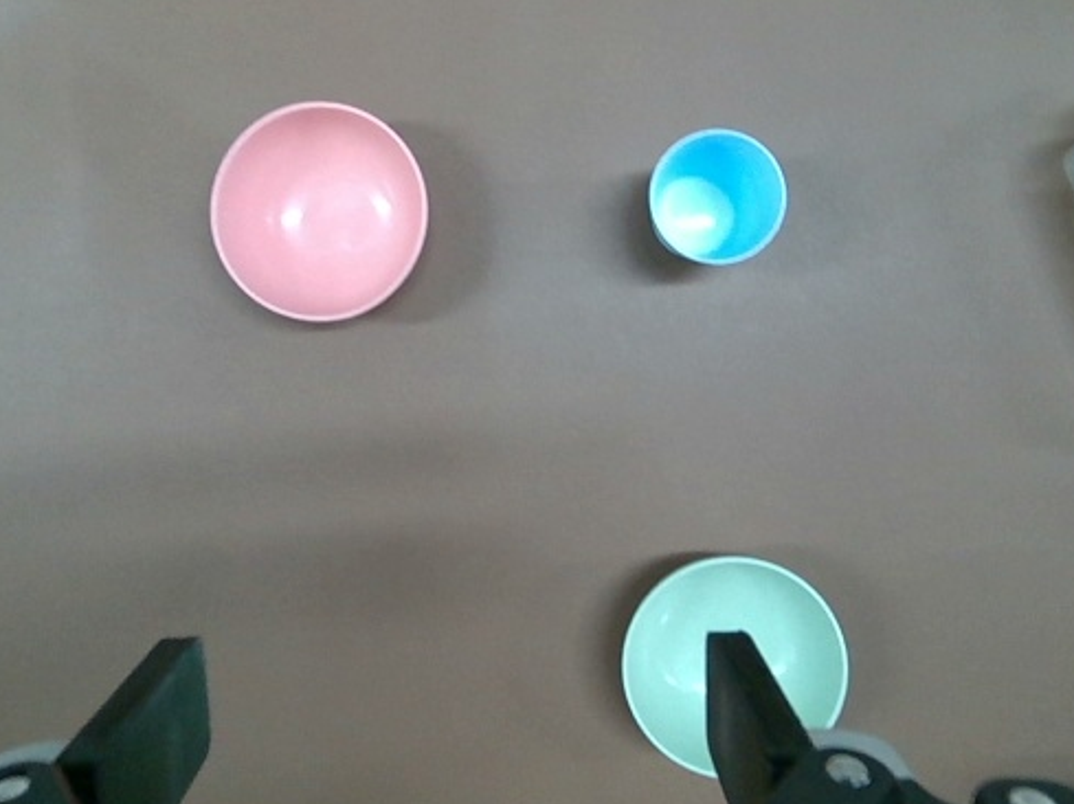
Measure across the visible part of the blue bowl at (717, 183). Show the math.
Physical size ~ 8.4 cm
Edges: (717, 130), (717, 264)
Size in pixels = 264 - 130 = 134 px
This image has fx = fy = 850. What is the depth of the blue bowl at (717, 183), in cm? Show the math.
Depth = focal length * physical size / size in pixels = 850 * 8.4 / 134 = 53.3 cm
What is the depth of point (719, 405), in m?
0.560
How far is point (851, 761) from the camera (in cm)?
10.5
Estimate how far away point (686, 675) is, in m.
0.556
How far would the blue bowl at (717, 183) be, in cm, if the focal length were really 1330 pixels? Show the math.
Depth = focal length * physical size / size in pixels = 1330 * 8.4 / 134 = 83.4 cm
